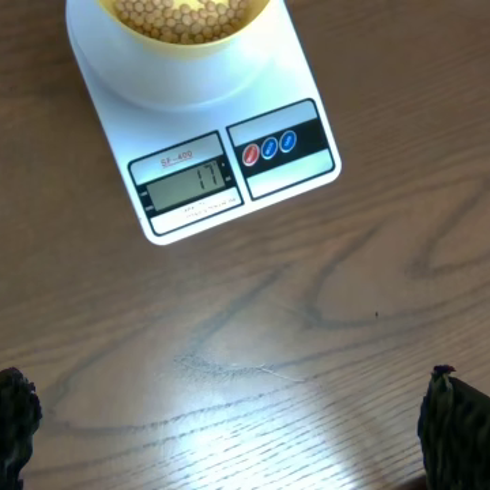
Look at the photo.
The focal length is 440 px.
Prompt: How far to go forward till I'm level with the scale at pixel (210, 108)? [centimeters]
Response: 24.7

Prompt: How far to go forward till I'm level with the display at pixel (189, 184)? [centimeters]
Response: 22.6

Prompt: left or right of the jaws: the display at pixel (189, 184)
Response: left

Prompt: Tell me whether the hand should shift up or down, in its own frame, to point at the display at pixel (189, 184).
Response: down

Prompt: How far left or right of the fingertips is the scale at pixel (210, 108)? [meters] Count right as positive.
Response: -0.016

